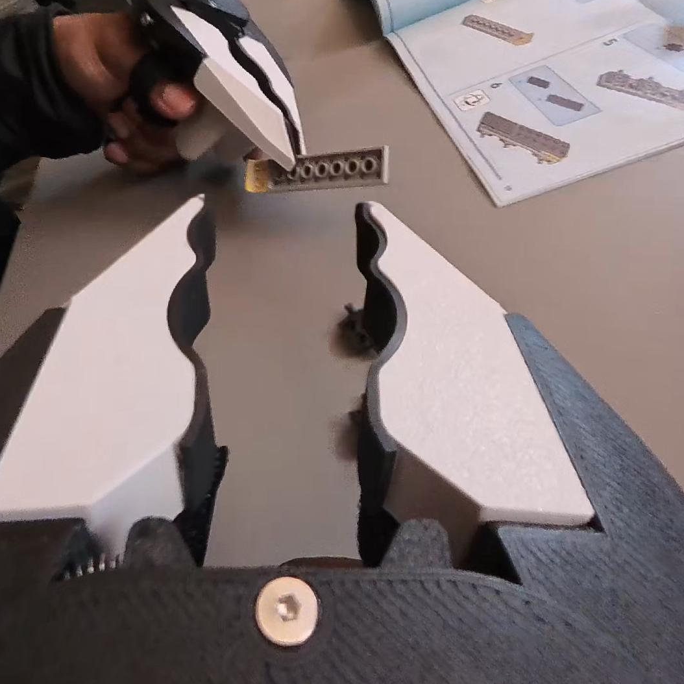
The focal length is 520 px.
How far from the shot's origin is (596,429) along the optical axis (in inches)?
3.22

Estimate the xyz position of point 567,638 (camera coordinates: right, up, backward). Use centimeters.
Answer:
(2.0, -2.7, -5.7)

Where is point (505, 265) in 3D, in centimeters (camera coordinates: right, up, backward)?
(6.4, 3.3, -21.6)

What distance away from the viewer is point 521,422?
0.266 feet

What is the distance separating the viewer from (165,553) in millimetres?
61

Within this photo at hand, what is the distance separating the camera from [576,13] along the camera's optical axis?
29.4 centimetres

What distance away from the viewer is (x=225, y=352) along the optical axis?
0.228 meters

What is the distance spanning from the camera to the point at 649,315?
0.190 metres

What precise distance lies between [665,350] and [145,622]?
0.178m

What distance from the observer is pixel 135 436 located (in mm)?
72

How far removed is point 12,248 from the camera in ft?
1.138

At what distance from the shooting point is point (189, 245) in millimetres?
108

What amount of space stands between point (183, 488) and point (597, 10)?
34.7 cm

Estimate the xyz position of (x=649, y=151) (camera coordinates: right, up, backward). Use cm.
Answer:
(12.9, 8.4, -22.7)
